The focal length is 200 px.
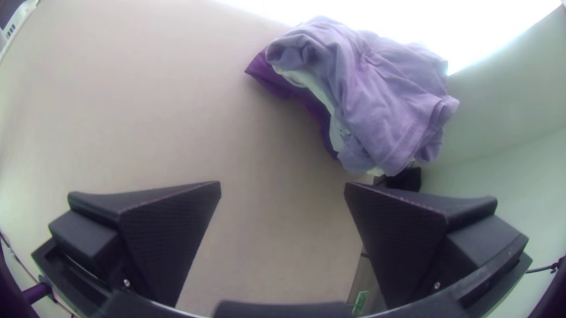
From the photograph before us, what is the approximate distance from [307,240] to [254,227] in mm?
92

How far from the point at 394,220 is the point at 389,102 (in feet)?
0.640

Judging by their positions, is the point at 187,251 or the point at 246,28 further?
the point at 246,28

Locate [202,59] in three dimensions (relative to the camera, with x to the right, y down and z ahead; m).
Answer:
(-0.140, -0.168, 0.302)

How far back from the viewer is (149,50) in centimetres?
26.7

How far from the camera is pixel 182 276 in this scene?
0.070 m

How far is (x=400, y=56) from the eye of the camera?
224mm

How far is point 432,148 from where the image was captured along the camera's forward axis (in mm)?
226

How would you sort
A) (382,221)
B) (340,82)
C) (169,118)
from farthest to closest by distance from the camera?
(169,118) > (340,82) > (382,221)

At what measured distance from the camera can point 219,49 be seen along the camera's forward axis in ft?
1.037

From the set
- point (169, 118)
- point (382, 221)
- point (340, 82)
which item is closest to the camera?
point (382, 221)

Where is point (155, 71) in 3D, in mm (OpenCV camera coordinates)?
(-215, -139, 269)

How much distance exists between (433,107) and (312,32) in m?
0.170

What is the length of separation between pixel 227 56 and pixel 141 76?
6.27 inches

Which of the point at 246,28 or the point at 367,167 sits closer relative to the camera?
the point at 367,167

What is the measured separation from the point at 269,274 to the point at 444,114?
0.339m

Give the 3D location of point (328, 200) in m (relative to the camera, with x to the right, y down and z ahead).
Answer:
(0.078, 0.073, 0.342)

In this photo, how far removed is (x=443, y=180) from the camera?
1.238 metres

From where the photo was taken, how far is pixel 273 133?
1.072 feet

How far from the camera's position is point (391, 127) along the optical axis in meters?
0.207

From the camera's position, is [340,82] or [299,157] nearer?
[340,82]

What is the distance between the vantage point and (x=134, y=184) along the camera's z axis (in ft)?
0.780

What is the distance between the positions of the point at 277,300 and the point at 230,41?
465 mm
